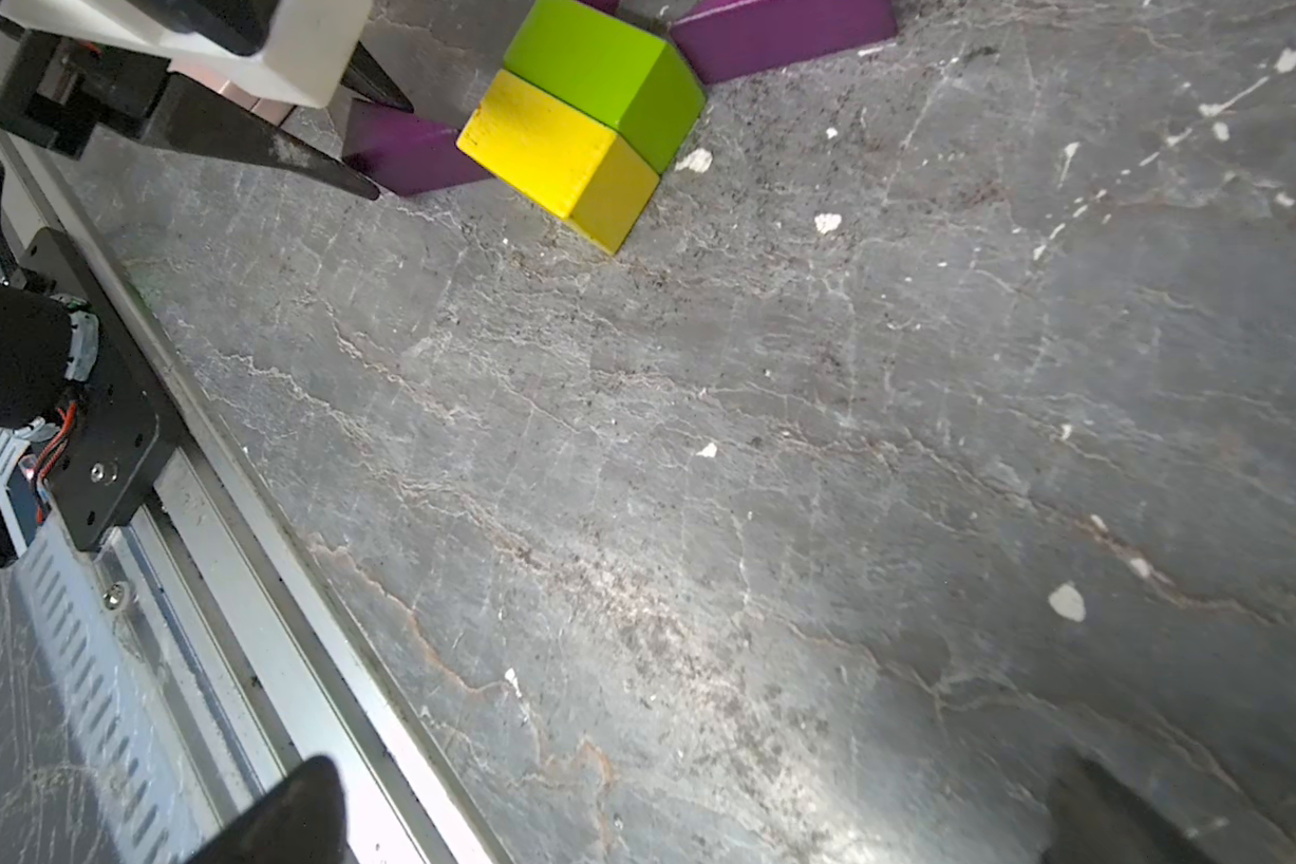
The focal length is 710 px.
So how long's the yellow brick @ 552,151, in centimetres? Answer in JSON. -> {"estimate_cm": 6.4}
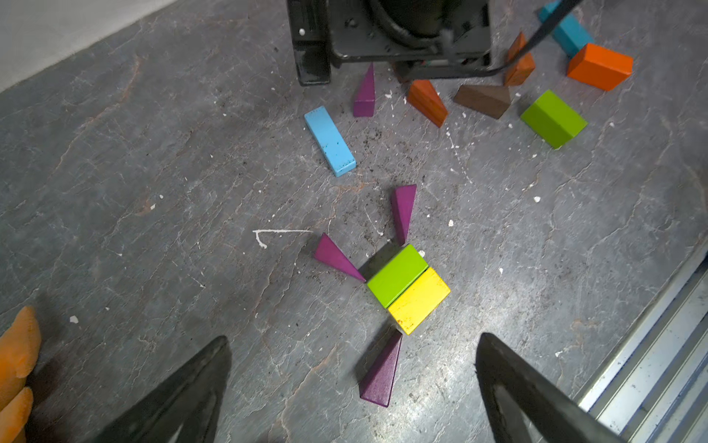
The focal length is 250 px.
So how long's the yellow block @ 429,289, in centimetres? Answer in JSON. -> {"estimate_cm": 5.8}
